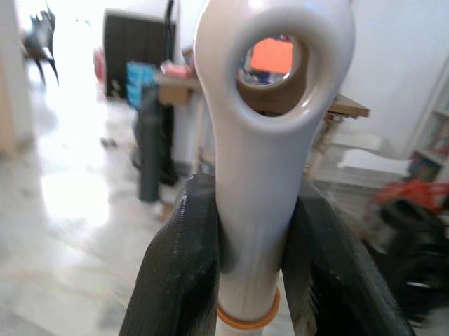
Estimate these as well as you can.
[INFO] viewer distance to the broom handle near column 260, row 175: 6.3 cm
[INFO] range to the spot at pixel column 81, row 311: 93.7 cm
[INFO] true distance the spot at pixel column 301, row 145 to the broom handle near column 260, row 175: 1.1 cm
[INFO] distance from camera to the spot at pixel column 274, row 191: 6.5 cm
